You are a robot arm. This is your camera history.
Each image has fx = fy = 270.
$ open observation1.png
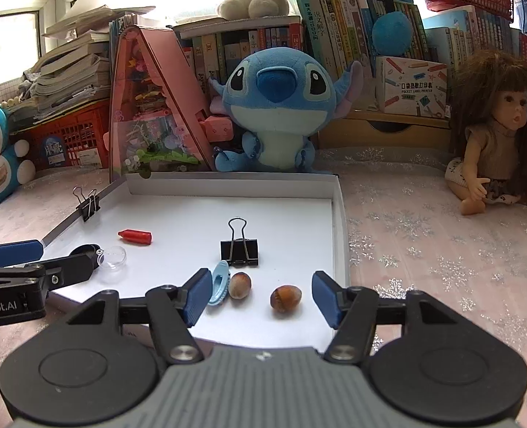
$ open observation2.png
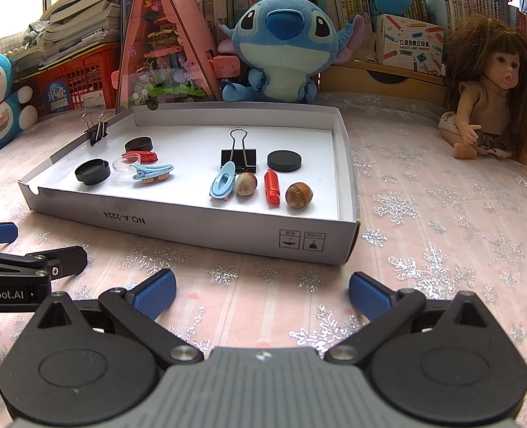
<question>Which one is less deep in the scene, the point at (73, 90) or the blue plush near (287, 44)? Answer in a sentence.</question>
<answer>The blue plush near (287, 44) is nearer the lens.</answer>
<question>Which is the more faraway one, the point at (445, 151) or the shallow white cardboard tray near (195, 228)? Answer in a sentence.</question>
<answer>I think the point at (445, 151).</answer>
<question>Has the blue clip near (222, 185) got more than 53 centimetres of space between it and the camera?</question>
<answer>No.</answer>
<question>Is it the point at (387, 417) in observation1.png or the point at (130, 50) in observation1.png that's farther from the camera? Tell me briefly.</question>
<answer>Looks like the point at (130, 50) in observation1.png.</answer>
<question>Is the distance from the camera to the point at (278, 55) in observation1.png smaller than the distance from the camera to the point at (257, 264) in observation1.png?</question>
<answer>No.</answer>
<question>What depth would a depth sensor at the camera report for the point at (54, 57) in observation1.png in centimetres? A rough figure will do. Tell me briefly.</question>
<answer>Maybe 35 centimetres.</answer>
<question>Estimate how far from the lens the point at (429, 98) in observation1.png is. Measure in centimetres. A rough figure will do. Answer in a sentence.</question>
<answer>The point at (429, 98) in observation1.png sits about 36 centimetres away.</answer>
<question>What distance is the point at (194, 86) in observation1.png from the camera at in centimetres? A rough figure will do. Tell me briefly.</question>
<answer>Looks like 38 centimetres.</answer>
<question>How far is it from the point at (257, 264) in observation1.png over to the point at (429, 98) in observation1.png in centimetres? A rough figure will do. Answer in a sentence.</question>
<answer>That's roughly 39 centimetres.</answer>
